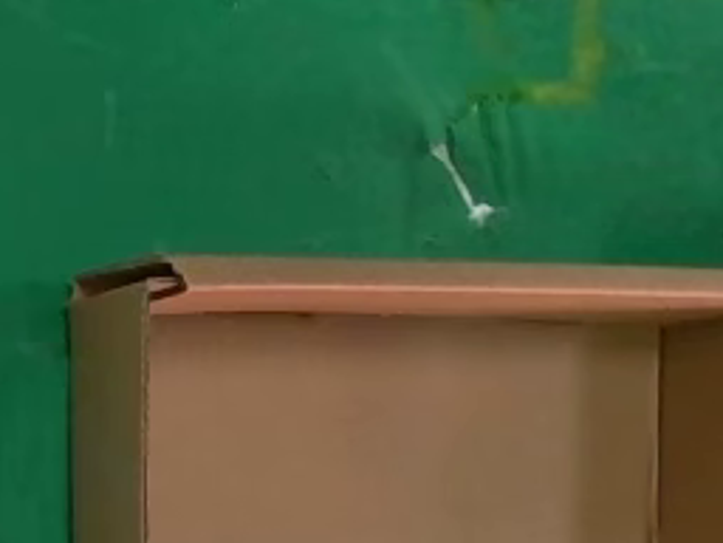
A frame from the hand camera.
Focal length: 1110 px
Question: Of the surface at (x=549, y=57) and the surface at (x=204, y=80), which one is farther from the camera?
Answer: the surface at (x=549, y=57)

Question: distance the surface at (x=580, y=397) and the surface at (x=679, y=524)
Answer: 48 mm

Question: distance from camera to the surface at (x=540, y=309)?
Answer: 293 mm

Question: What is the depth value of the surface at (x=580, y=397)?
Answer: 327 mm

